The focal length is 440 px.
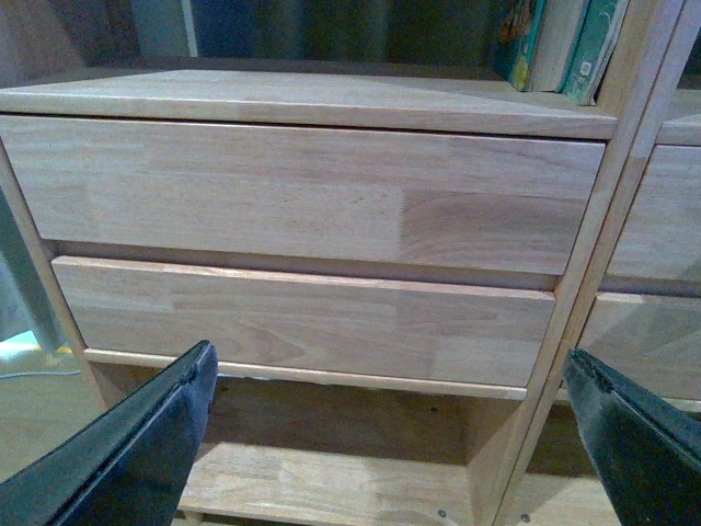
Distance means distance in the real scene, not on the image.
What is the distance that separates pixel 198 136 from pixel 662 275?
1.502 ft

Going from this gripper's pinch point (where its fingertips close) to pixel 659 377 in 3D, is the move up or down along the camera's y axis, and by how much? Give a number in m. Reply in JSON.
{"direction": "down", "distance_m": 0.101}

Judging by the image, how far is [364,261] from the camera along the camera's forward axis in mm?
450

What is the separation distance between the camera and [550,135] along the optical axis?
0.360 m

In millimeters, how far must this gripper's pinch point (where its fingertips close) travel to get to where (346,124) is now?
308

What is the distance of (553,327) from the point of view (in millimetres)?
460

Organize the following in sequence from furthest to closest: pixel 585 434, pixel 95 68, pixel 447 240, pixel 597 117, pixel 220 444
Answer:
1. pixel 220 444
2. pixel 95 68
3. pixel 447 240
4. pixel 597 117
5. pixel 585 434

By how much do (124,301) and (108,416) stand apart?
48.8 centimetres

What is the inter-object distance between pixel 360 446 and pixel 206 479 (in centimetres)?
28.9

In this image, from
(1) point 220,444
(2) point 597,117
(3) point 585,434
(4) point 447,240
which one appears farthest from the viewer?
(1) point 220,444

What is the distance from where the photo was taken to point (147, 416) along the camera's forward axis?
73 mm

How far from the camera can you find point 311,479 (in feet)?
2.575

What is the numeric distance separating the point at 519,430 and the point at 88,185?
22.46 inches

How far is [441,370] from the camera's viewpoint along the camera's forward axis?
51.0 centimetres

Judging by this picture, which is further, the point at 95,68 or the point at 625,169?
the point at 95,68

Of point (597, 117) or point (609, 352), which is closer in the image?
point (597, 117)

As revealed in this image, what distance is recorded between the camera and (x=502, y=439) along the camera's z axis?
1.987 ft

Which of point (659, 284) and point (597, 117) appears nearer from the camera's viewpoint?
point (597, 117)

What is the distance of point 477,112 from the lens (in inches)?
14.14

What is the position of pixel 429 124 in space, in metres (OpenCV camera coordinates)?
(0.067, -0.121, 0.367)

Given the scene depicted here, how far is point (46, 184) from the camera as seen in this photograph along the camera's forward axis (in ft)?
1.436

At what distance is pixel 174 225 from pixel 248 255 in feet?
0.261

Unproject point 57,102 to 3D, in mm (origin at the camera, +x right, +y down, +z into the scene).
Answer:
(-266, -151, 394)

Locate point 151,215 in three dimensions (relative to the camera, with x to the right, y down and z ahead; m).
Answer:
(-0.201, -0.054, 0.442)

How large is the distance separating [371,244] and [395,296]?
6.4 centimetres

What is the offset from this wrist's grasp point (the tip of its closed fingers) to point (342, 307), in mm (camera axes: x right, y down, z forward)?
(-17, 20, 373)

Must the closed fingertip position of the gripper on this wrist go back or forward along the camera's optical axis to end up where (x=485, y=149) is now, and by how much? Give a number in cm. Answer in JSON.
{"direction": "forward", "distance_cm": 26.9}
